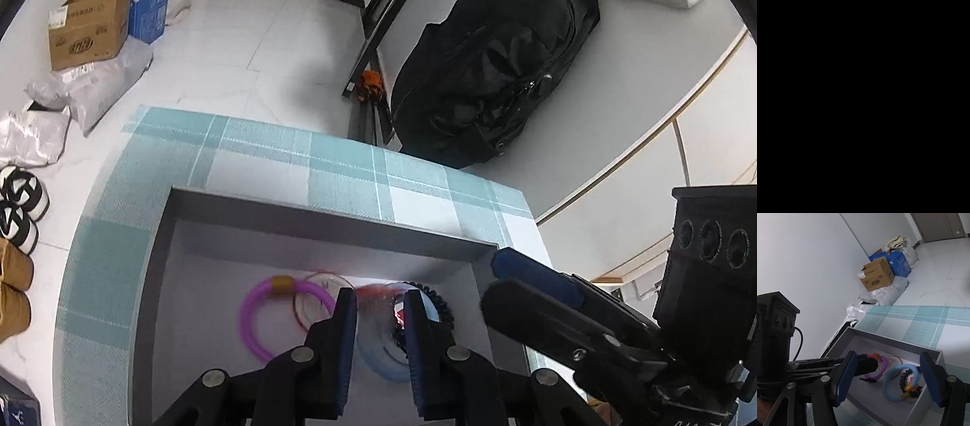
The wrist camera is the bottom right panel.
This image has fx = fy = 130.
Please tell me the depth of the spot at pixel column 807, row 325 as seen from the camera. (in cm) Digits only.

98.6

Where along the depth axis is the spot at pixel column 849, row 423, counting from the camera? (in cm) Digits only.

16.3

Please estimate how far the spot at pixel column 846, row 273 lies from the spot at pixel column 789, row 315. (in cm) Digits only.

107.2

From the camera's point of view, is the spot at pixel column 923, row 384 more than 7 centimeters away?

yes

